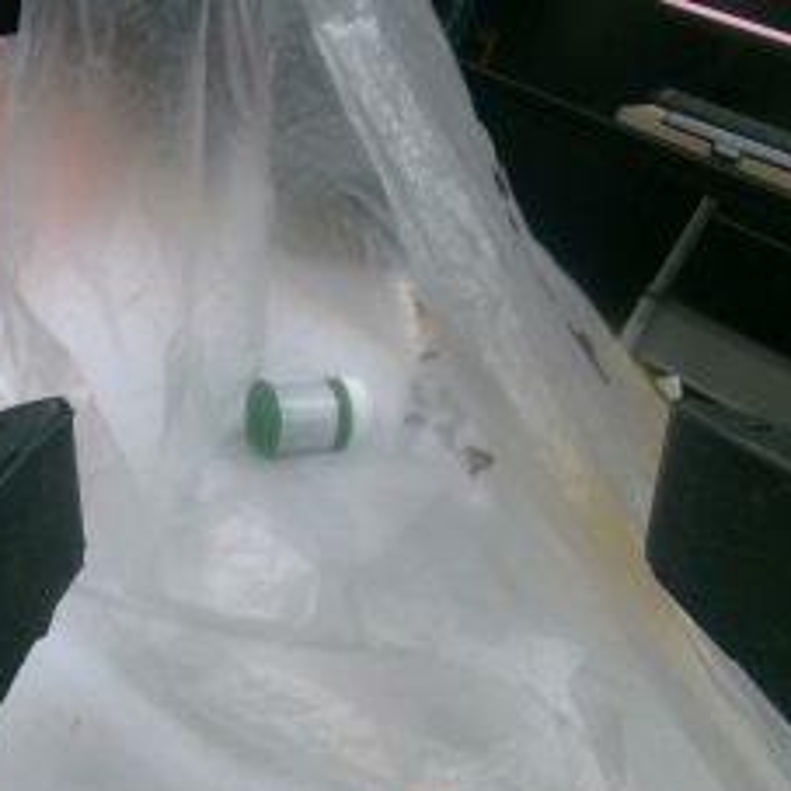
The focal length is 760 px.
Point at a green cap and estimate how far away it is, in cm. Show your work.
Pixel: (308, 416)
Edge pixels: (244, 421), (366, 415)
Size in pixels = √((366 - 244)² + (421 - 415)²) = 122 px
Real size ≈ 6.1 cm
Distance from the camera = focal length × real size / size in pixels = 760 × 6.1 / 122 = 38.0 cm
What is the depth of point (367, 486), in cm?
37.7
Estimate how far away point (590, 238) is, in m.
1.695
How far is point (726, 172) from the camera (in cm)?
98.4
